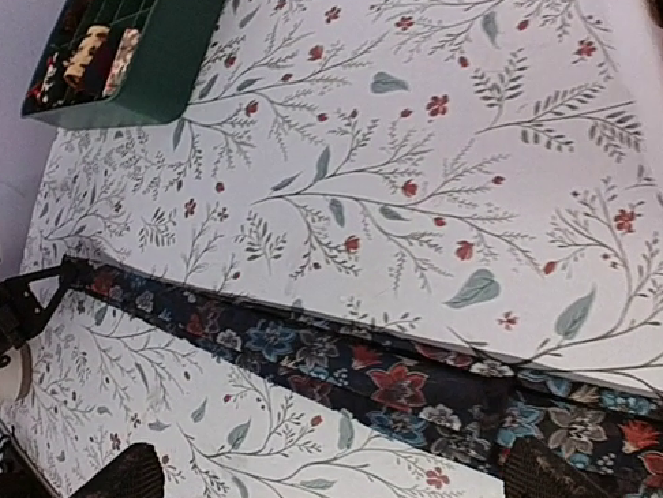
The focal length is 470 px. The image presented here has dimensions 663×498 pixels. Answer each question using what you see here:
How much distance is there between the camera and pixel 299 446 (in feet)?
0.991

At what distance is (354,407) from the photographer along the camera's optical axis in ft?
0.914

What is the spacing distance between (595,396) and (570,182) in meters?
0.120

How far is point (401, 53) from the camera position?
0.318m

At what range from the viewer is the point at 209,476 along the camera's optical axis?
1.113 ft

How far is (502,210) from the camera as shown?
0.856 ft

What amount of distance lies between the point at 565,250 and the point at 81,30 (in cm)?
62.3

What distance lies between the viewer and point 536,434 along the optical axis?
0.703 feet

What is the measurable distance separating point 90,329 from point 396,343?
359mm

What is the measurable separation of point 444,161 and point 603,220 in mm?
107

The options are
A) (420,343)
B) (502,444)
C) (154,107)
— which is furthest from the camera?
(154,107)

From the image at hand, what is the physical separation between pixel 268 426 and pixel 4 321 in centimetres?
29.7

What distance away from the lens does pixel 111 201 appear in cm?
48.7

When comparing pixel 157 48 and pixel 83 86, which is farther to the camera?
pixel 83 86

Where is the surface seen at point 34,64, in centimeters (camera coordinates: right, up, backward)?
(-49.5, 30.1, -62.3)

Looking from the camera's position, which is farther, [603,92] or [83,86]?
[83,86]

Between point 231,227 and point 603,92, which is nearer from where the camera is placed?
point 603,92

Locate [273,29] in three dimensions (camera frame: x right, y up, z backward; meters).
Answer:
(-0.054, 0.204, -0.397)

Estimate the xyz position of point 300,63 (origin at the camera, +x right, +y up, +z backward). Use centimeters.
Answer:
(-2.6, 15.6, -37.0)

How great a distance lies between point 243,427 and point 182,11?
0.384 meters

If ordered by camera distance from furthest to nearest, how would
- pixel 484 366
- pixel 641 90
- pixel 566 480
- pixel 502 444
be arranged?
pixel 484 366
pixel 502 444
pixel 641 90
pixel 566 480

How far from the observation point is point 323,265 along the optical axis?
1.049 feet

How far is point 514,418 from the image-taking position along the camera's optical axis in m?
0.222
